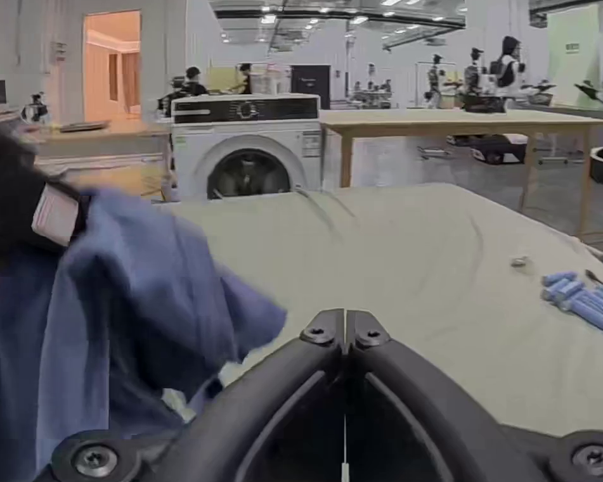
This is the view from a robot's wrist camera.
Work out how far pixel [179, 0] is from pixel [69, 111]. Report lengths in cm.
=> 276.9 centimetres
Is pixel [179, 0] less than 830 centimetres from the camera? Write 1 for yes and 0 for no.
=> 1
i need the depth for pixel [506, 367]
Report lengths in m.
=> 0.357 metres
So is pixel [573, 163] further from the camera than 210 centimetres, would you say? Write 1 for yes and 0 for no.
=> 1
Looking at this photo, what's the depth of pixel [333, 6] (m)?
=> 7.144 metres
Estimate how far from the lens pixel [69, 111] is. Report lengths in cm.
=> 531.6 centimetres
